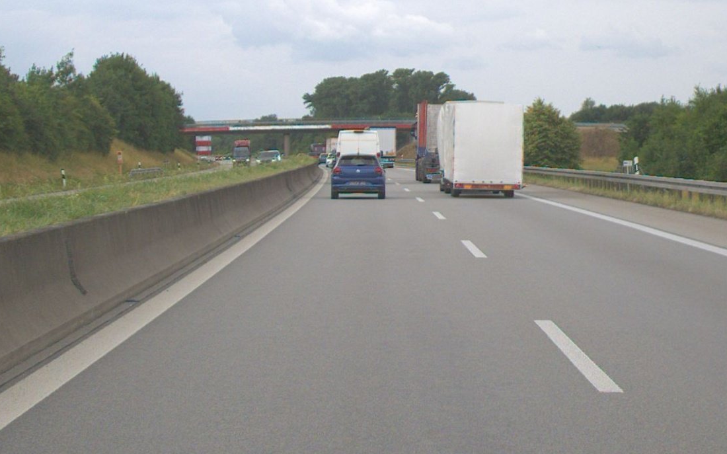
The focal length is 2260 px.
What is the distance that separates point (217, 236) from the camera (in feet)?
107

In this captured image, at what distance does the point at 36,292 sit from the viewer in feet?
55.9

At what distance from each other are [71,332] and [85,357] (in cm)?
121

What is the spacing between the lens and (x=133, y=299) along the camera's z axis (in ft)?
70.7

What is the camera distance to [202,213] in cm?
3161

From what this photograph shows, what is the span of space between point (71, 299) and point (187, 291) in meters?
5.46

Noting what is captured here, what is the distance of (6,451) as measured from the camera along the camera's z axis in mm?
11230

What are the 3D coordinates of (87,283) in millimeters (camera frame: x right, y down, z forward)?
(-2381, 478, 19592)

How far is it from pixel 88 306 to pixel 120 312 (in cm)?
149

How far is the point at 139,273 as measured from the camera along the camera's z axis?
2283cm

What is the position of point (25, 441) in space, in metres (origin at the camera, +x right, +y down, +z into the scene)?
(-1.73, 1.09, 11.67)

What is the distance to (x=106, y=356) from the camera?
16449 mm

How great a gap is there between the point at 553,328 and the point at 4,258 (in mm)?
5173

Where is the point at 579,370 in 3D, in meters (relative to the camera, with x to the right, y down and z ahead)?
(1.47, 0.97, 15.45)

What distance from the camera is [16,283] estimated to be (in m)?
16.3

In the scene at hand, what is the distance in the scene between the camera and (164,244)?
85.7ft
